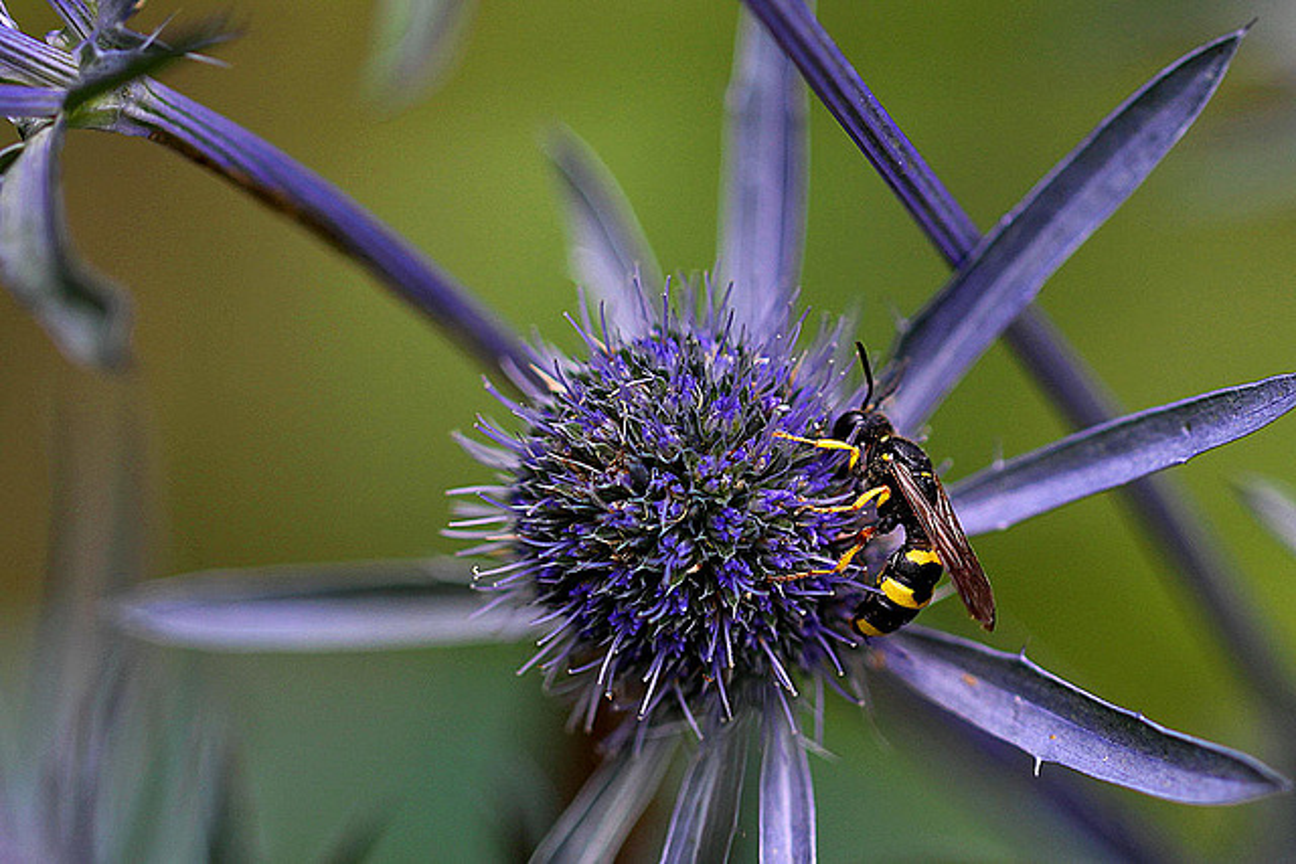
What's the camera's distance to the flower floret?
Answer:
Close to 6.9 cm.
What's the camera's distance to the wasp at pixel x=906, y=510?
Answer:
Close to 7.0 cm.
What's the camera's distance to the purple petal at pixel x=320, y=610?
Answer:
Close to 7.9 cm.
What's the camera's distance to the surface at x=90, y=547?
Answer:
Close to 9.2 cm.
